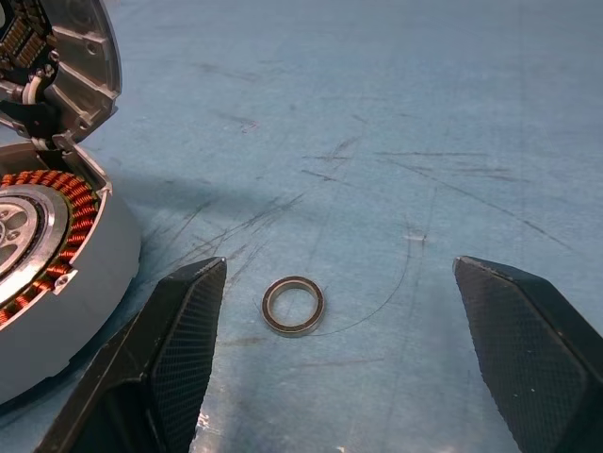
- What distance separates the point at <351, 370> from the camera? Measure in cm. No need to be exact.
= 12
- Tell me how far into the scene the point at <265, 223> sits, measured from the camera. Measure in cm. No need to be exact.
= 16
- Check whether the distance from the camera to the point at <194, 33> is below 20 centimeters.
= no
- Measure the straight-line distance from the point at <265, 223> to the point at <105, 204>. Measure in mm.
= 61
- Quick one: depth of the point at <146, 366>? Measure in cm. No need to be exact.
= 6
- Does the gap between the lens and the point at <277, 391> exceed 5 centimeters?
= yes
